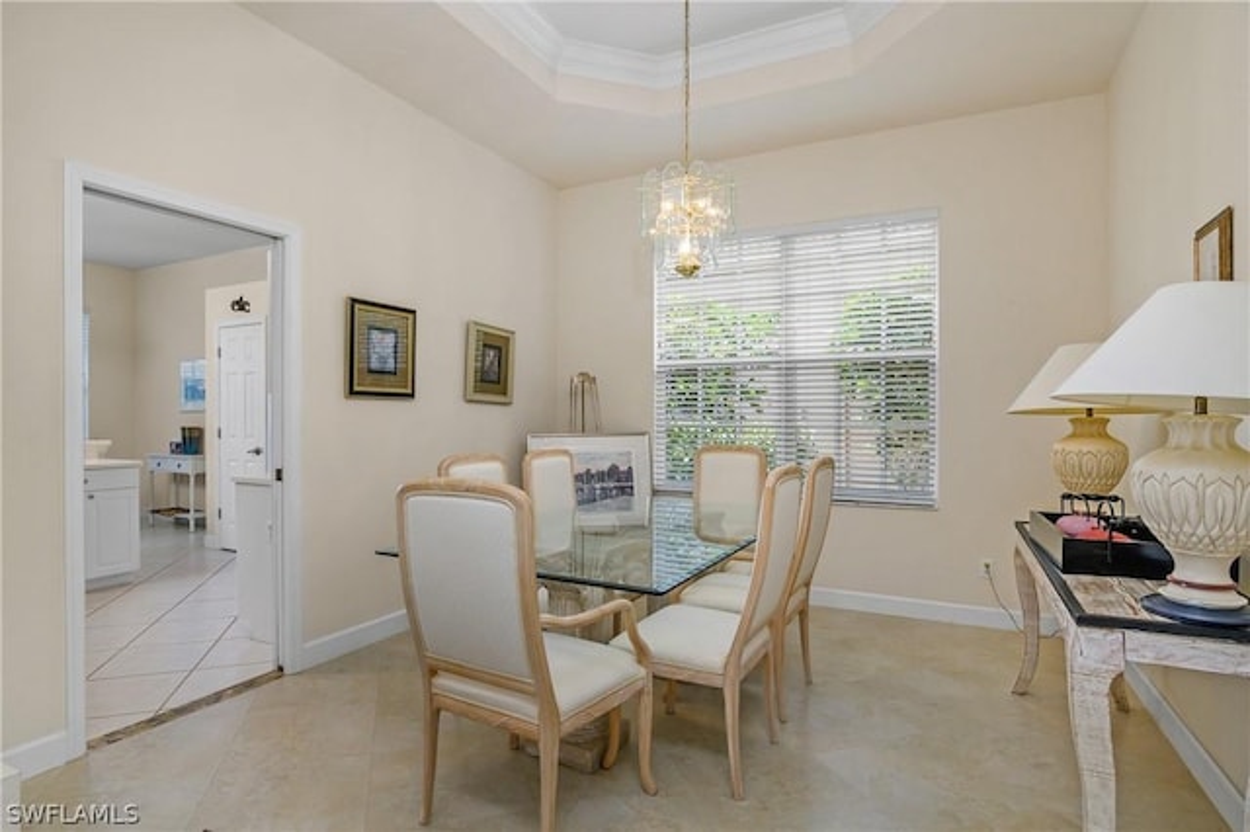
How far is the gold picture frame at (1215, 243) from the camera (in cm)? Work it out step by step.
Opposite edges: (1226, 205), (1225, 281)
True size ~ 24.8 cm
Size in the image = sqrt((1226 - 1225)**2 + (281 - 205)**2) = 76 px
Focal length ~ 660 px
Distance from the camera = focal length * true size / size in the image = 660 * 24.8 / 76 = 215.4 cm
